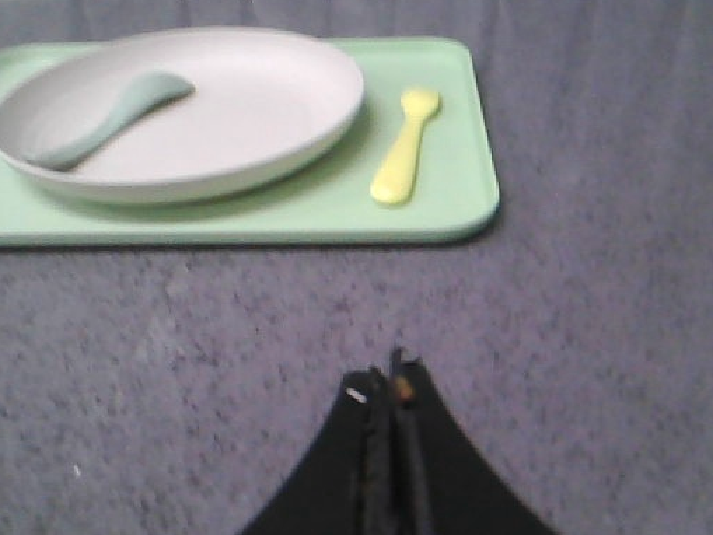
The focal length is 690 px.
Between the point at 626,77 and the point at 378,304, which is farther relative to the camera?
the point at 626,77

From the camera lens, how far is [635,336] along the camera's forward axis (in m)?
0.286

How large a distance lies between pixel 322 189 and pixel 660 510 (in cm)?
23.1

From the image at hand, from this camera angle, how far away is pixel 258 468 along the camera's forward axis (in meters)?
0.247

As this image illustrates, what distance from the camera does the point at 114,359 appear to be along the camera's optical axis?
0.293 m

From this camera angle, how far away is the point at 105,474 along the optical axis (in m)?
0.250

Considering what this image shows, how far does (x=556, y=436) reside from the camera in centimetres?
25.0

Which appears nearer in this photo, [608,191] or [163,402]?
[163,402]

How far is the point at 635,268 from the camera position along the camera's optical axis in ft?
1.051

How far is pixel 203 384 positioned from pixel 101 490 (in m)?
0.053

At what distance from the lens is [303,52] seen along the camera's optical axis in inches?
19.33

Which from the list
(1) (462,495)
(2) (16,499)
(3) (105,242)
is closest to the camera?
(1) (462,495)

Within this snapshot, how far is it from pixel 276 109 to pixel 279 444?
274 mm

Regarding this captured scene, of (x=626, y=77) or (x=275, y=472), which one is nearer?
(x=275, y=472)

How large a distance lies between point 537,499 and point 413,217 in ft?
0.540

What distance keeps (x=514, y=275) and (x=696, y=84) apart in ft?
0.848

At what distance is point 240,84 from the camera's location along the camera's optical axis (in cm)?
50.3

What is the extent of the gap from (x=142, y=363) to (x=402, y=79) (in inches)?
11.90

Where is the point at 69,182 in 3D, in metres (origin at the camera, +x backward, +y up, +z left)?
(-0.351, 0.043, 0.144)

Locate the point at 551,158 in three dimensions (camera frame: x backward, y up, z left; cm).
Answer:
(-40.3, 6.4, -11.5)

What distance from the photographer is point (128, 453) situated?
0.256m

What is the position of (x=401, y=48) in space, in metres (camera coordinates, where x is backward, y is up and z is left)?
(-0.537, 0.173, -0.035)

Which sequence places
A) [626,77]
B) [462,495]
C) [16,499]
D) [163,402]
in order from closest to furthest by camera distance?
[462,495], [16,499], [163,402], [626,77]
